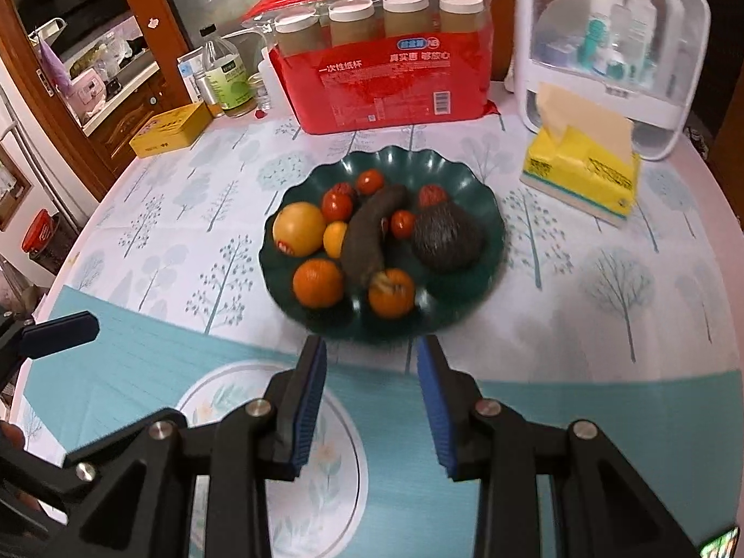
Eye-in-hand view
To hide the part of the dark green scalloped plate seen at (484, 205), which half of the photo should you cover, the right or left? Right.
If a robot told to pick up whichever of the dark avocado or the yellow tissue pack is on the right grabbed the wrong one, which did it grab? The dark avocado.
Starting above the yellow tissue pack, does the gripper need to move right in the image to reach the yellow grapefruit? No.
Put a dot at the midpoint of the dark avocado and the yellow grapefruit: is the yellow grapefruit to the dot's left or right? Left.
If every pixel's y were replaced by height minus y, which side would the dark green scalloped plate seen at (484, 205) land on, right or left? Right.
